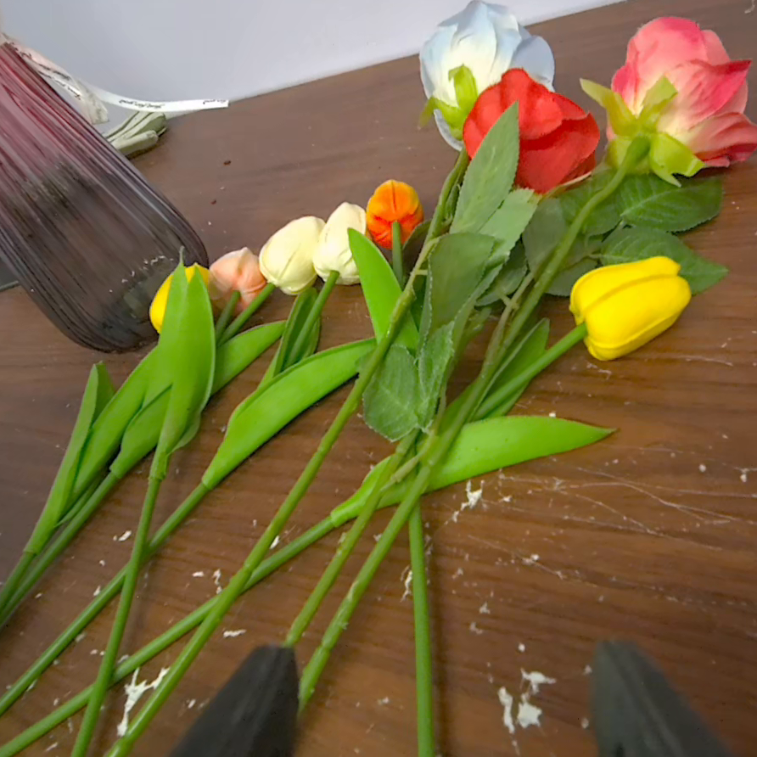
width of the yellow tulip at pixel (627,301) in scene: 4.1 cm
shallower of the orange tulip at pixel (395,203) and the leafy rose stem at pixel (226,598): the leafy rose stem
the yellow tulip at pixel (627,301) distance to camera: 22.0 cm
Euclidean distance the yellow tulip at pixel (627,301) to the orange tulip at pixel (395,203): 15.2 cm
